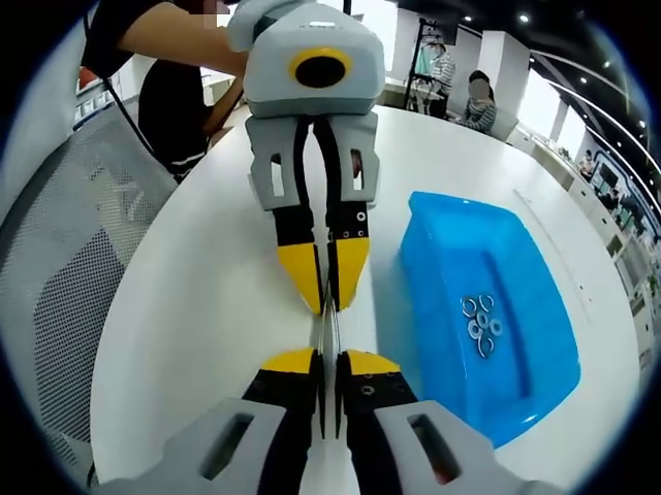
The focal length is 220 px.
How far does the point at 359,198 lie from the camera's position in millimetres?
126

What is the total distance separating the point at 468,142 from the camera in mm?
457

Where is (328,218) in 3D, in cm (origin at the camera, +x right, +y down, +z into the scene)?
(-0.2, -2.0, 13.0)

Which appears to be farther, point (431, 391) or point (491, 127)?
point (491, 127)

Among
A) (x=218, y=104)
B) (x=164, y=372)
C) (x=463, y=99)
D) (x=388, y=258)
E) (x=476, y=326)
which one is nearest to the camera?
(x=164, y=372)

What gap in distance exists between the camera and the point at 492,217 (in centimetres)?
15.8

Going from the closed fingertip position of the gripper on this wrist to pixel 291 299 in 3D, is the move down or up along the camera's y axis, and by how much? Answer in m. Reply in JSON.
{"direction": "up", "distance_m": 0.029}

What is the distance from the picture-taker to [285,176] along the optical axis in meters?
0.118

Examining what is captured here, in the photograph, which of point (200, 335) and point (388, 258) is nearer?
point (200, 335)

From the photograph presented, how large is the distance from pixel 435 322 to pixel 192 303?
0.538 feet

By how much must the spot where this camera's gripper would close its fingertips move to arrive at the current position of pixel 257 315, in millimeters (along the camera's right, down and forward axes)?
(-54, -20, 10)

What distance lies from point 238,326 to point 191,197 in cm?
17.9

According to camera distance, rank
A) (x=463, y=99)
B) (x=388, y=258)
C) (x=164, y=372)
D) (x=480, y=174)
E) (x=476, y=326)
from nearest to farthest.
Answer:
(x=164, y=372) → (x=476, y=326) → (x=388, y=258) → (x=480, y=174) → (x=463, y=99)

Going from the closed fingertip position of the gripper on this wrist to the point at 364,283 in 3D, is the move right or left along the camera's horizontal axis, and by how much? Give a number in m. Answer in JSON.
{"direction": "right", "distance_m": 0.020}

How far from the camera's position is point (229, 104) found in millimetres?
503

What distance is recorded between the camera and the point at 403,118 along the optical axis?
50.9cm

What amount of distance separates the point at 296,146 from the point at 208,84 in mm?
3884

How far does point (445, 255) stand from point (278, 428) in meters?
0.183

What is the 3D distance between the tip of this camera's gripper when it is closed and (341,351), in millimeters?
3

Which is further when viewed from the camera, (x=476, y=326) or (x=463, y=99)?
(x=463, y=99)

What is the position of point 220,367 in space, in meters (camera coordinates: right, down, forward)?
(-0.069, 0.072, 0.109)

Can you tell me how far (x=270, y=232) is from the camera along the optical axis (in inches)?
7.29

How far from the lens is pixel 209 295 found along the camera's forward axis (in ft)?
0.461

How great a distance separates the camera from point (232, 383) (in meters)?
0.104

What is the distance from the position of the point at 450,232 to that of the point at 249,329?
17.6cm

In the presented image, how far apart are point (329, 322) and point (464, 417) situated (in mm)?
100

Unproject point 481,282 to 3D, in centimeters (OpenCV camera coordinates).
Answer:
(13.4, 2.7, 16.1)
